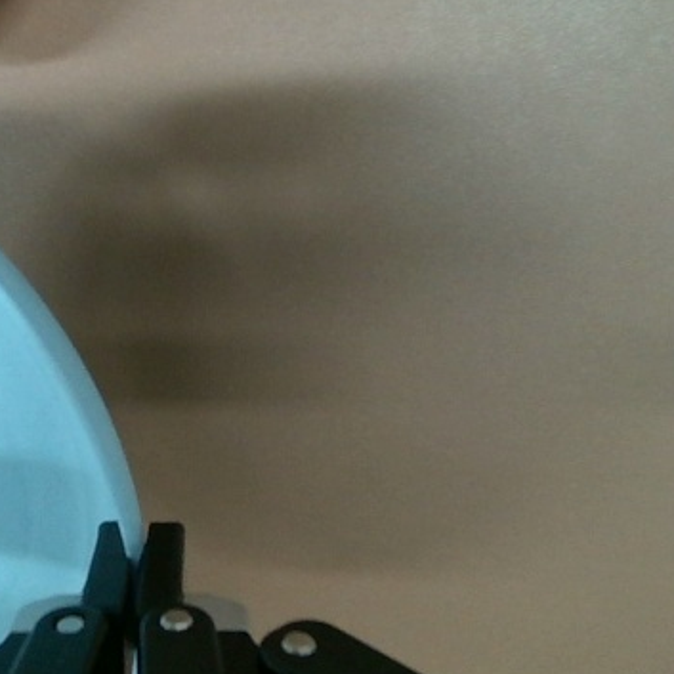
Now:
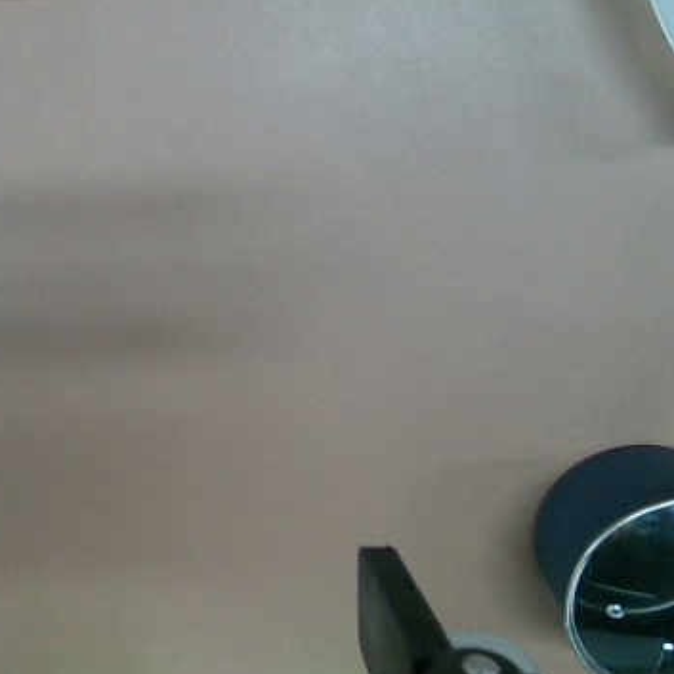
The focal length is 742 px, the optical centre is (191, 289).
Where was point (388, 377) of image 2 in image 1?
out of view
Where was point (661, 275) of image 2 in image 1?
out of view
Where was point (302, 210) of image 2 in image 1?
[602, 451]
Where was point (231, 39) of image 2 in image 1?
[468, 125]
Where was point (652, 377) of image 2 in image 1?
out of view
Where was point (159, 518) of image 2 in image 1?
out of view
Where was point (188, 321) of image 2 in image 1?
[366, 618]
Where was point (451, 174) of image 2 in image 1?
out of view
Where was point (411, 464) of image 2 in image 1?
out of view
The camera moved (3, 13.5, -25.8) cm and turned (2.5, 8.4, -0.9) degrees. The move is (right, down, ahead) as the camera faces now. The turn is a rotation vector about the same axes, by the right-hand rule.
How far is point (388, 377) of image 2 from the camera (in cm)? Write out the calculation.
In image 1: out of view, so can't triangulate
Depth by eye ≈ 57.9 cm
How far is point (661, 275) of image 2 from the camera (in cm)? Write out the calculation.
In image 1: out of view, so can't triangulate
Depth by eye ≈ 53.8 cm
